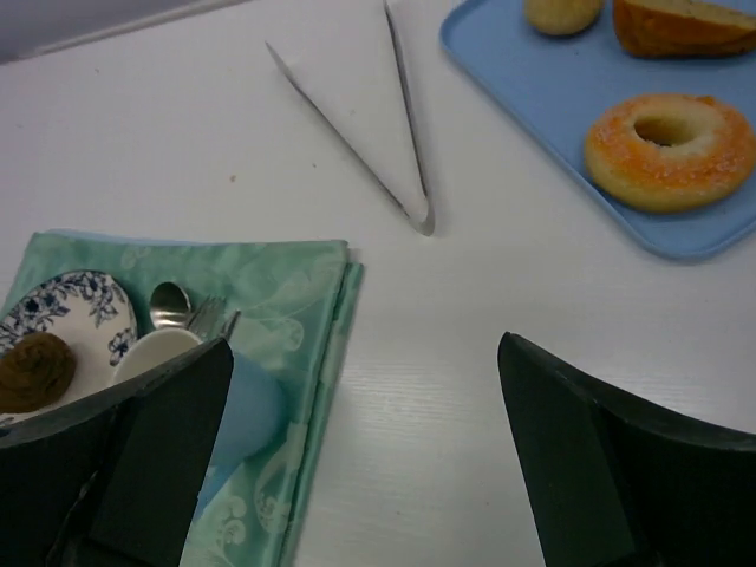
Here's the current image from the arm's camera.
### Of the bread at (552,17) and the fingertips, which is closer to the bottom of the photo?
The fingertips.

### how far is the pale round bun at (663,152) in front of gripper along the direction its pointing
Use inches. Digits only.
6.4

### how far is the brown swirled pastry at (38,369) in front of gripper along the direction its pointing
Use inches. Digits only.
4.7

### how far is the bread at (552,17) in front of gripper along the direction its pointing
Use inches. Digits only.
12.2

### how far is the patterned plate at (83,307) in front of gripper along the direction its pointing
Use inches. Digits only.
7.6

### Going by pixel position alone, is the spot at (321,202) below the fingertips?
No.

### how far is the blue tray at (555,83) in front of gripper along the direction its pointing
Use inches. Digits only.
10.9

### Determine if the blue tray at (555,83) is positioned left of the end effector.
No.

